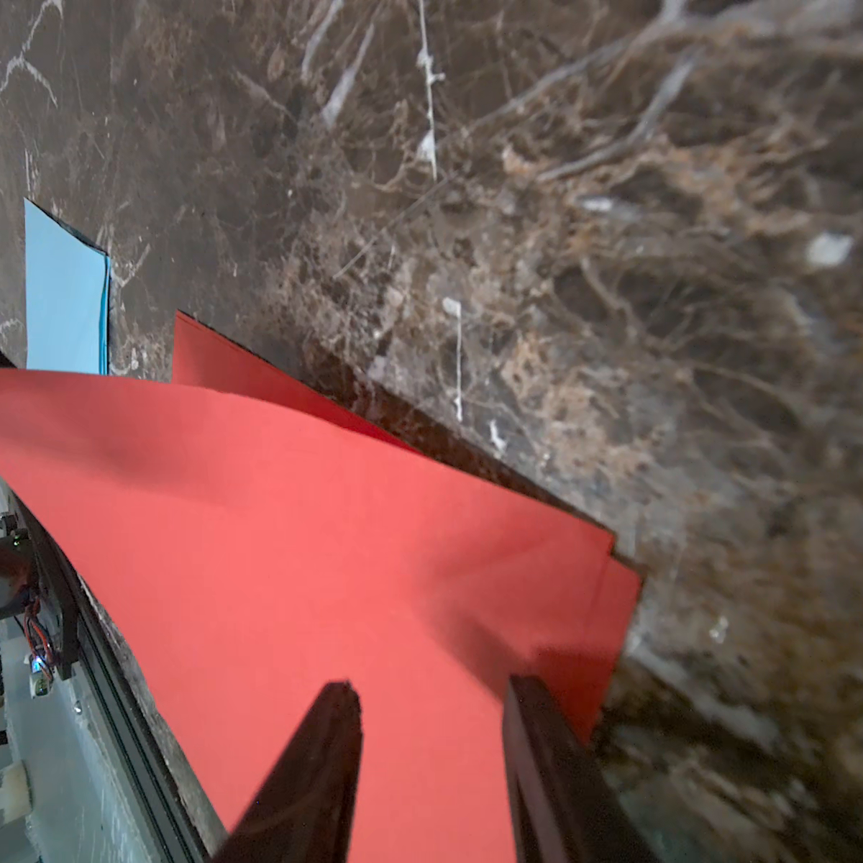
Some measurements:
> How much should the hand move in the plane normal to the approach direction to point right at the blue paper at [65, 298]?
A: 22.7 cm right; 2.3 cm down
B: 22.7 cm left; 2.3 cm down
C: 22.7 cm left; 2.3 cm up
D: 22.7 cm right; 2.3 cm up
C
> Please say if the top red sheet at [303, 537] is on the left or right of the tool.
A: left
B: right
A
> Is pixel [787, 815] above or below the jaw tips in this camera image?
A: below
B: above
A
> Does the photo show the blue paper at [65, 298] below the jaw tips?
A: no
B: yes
A
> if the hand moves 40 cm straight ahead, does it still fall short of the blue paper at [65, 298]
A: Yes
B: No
B
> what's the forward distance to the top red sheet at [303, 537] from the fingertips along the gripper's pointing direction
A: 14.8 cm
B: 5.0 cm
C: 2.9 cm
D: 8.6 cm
B
